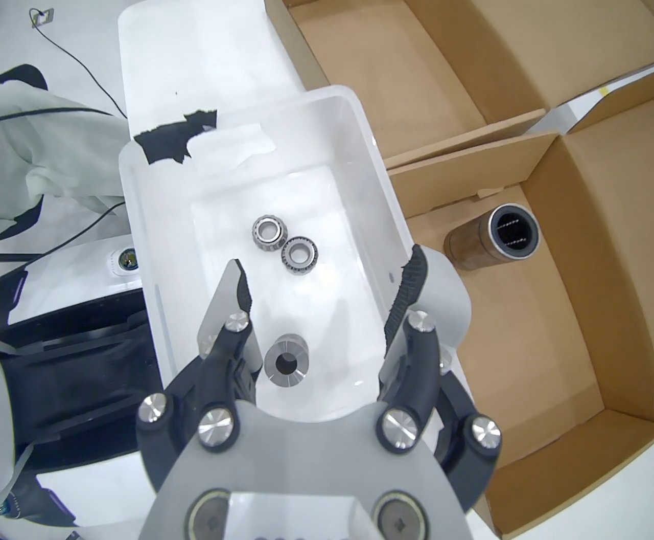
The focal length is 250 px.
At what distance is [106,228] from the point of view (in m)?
0.480

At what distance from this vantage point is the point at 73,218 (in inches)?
33.94

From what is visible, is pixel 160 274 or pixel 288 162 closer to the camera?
pixel 160 274

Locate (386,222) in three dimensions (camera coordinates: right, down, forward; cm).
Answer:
(5.2, -2.9, 19.2)

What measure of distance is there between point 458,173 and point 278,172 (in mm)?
190

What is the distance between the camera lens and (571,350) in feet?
0.834

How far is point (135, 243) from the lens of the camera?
170 millimetres

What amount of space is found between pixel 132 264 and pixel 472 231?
578 millimetres

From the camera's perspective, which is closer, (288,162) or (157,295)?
(157,295)

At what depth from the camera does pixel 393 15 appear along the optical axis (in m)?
0.325

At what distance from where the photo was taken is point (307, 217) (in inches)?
10.90

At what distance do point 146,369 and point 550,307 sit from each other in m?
0.736

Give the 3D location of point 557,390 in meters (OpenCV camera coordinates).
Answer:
(0.262, 0.146, 0.246)

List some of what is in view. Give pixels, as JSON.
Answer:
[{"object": "clear plastic bin", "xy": [357, 133]}]

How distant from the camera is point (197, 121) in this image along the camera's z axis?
18.6cm

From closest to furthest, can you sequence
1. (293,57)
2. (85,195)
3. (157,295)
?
(157,295) → (293,57) → (85,195)

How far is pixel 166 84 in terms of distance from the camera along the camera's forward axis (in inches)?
11.99

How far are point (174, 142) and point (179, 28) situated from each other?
275mm
